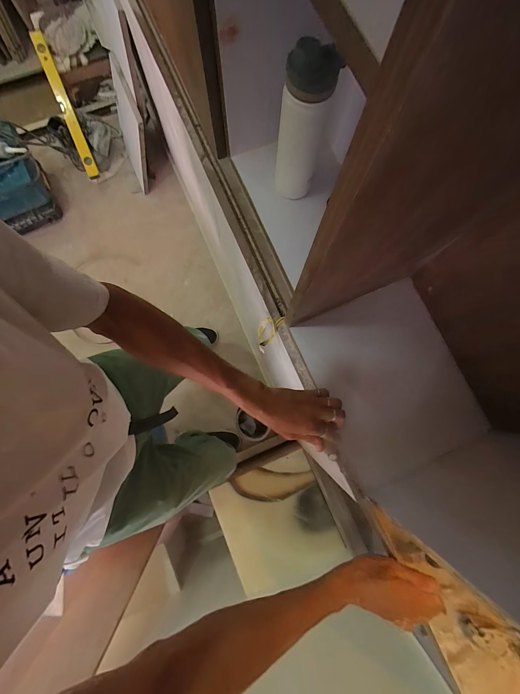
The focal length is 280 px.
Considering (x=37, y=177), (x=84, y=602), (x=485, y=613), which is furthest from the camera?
(x=37, y=177)

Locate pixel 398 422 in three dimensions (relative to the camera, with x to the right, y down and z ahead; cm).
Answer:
(25.0, 13.6, 50.6)

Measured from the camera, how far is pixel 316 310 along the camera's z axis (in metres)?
0.454

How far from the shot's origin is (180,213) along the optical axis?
4.242 feet

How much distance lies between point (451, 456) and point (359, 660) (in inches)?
19.88

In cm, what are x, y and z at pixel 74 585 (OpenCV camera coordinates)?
(-59.2, 76.1, 89.7)

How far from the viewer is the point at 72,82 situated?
1.285 meters

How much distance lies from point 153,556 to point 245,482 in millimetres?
474

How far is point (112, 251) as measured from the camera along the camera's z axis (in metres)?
1.356

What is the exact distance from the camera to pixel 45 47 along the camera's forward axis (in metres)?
1.189

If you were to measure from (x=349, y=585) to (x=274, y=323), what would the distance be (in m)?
0.409

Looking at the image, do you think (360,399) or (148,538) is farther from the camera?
(148,538)

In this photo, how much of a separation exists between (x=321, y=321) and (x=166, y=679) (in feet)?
1.571

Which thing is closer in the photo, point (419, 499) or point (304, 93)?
point (304, 93)

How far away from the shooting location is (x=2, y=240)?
227 millimetres

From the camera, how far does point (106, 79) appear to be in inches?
48.70

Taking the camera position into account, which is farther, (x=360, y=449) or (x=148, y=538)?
(x=148, y=538)

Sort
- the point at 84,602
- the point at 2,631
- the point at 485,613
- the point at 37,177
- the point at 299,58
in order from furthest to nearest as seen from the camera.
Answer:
1. the point at 37,177
2. the point at 84,602
3. the point at 485,613
4. the point at 299,58
5. the point at 2,631

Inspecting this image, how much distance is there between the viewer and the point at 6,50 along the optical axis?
1617 millimetres

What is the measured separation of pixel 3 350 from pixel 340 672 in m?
0.848

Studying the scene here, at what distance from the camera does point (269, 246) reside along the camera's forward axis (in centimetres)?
54.4

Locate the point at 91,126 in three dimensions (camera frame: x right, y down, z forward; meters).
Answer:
(-0.739, -0.965, 1.229)

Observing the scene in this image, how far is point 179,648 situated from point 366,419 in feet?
1.310
